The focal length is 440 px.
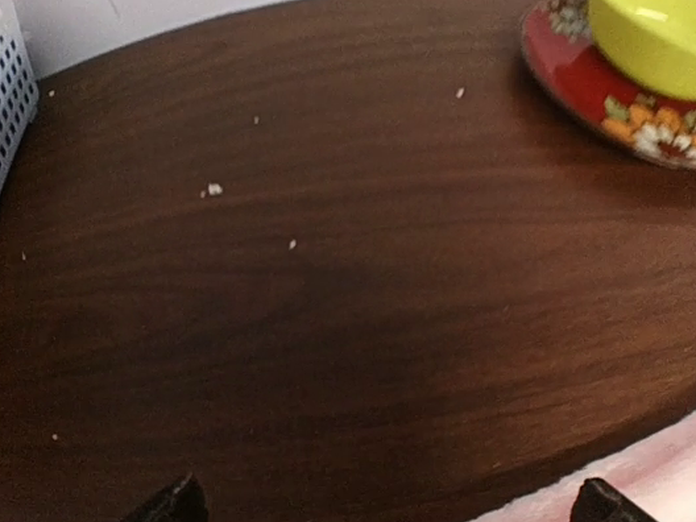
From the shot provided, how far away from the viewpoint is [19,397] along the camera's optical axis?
0.573 ft

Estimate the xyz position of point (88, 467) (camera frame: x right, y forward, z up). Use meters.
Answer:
(-0.114, 0.156, -0.087)

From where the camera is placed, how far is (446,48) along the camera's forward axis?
0.245 m

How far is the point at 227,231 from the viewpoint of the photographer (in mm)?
200

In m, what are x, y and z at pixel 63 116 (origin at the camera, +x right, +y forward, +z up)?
(-0.208, 0.270, 0.106)

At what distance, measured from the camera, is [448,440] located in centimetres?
14.7

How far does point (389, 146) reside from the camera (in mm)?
211

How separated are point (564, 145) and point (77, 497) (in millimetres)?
283

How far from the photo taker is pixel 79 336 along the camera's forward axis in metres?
0.186

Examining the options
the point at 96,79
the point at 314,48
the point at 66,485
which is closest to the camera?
the point at 66,485

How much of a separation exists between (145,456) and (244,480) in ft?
0.147

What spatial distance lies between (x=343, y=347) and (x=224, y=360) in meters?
0.049

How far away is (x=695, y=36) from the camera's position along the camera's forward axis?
7.85 inches

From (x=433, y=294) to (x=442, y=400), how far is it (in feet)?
0.139

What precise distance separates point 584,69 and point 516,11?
0.080 metres

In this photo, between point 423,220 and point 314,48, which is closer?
point 423,220

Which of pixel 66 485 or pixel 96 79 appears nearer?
pixel 66 485

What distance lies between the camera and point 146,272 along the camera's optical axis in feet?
0.643

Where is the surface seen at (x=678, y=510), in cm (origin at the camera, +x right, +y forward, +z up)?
(11.7, 11.0, -8.9)

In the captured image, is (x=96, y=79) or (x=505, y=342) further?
(x=96, y=79)

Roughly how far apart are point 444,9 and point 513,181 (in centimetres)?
15.3

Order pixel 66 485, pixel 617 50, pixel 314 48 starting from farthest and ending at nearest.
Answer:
pixel 314 48
pixel 617 50
pixel 66 485

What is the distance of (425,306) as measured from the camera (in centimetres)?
17.2
